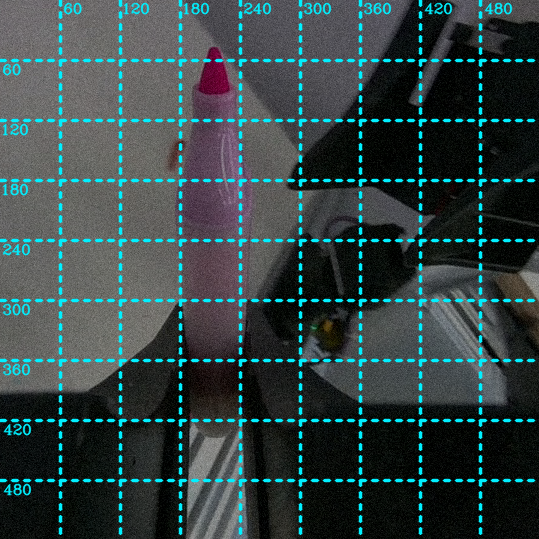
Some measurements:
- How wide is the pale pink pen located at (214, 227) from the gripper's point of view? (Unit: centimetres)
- 1.4 cm
